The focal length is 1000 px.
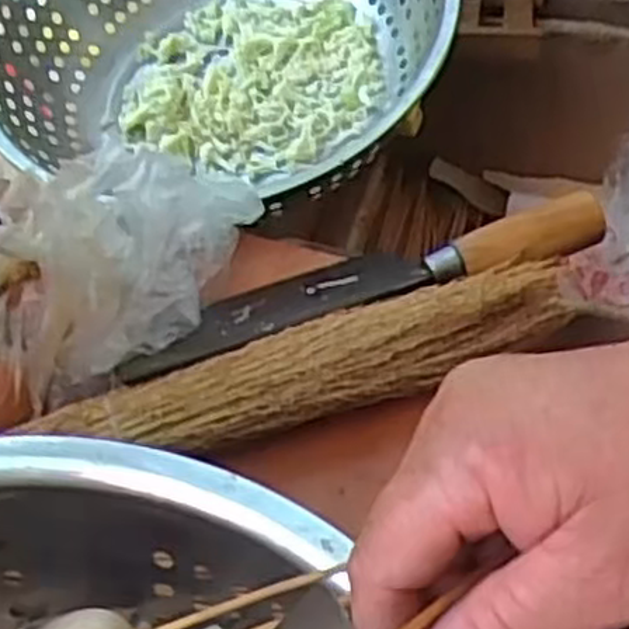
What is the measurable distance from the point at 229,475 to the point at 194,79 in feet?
1.558

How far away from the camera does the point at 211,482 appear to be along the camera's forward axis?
0.369m

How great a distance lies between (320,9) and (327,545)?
0.541 m

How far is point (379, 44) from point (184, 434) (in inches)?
15.70

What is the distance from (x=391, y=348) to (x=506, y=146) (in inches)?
18.85

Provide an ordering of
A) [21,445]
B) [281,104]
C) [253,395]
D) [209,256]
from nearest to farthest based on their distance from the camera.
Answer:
[21,445] → [253,395] → [209,256] → [281,104]

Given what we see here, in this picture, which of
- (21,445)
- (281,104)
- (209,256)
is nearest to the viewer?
(21,445)

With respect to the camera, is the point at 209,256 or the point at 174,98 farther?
the point at 174,98

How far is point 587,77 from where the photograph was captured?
84.2cm

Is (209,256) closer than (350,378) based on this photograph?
No

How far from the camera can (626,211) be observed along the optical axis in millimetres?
866

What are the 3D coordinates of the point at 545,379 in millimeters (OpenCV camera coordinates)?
(57, 16, 245)

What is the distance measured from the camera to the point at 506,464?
0.236 m

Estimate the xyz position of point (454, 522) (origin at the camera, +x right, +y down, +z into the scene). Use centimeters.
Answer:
(3.4, 5.1, 24.4)

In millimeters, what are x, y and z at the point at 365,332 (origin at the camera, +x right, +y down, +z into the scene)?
(25, 9, 493)

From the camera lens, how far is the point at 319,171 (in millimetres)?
602

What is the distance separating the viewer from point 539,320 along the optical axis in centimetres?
52.1

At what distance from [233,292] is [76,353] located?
11.9 cm

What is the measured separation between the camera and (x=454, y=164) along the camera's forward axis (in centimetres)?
94.7

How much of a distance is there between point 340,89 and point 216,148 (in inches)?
4.08

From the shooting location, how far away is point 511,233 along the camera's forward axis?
52.7 centimetres

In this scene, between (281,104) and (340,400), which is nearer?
(340,400)

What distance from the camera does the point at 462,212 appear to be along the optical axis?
3.190ft
